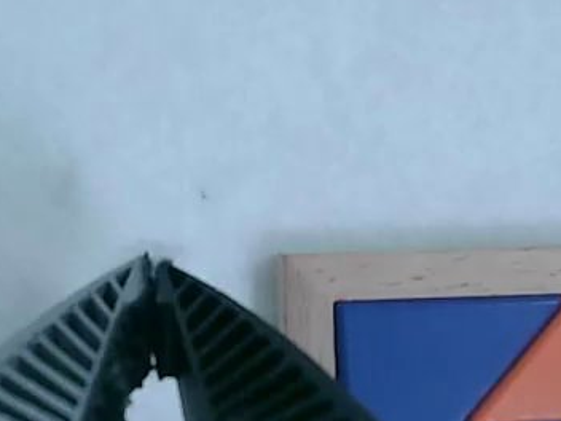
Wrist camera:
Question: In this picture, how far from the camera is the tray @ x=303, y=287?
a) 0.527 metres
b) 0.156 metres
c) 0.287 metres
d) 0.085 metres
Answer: b)

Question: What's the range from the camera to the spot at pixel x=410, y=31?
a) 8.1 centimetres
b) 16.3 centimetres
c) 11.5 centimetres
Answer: b)

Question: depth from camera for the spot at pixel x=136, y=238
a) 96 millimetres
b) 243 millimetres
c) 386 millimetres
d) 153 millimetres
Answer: d)

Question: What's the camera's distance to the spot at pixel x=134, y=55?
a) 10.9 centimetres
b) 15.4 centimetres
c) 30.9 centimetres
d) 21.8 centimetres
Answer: b)

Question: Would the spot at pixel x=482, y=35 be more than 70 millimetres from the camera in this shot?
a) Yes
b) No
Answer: a)

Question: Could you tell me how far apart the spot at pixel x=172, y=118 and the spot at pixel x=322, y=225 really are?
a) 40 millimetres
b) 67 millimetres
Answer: a)

